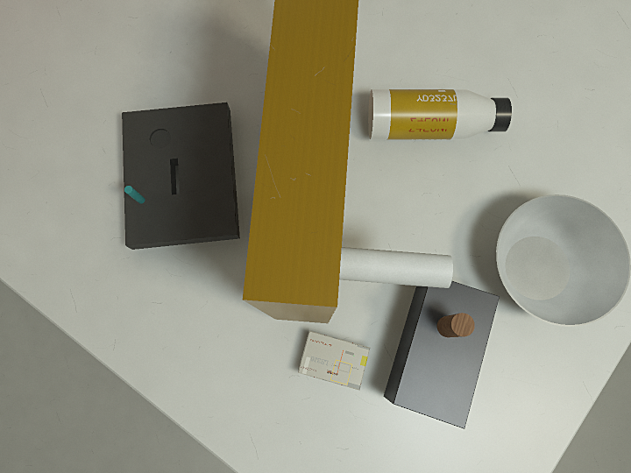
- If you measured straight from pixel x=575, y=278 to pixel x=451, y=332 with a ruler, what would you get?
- ~161 mm
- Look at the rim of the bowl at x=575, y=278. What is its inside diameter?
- ~102 mm
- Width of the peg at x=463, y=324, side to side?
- ~16 mm
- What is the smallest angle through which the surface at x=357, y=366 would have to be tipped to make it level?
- ~0 deg
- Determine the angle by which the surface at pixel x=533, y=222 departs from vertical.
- ~27 deg
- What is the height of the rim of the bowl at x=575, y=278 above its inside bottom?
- ~48 mm
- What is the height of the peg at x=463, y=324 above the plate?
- ~42 mm
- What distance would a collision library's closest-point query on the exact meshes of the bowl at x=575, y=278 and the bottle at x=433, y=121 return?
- ~75 mm
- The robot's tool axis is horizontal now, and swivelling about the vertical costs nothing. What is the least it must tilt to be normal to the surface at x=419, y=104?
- ~88 deg
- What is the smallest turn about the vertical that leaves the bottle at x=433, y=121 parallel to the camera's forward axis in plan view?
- ~89 deg
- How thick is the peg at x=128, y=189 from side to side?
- ~7 mm
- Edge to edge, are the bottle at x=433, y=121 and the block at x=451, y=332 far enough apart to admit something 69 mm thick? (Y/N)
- Y
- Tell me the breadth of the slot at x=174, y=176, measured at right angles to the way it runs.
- ~7 mm
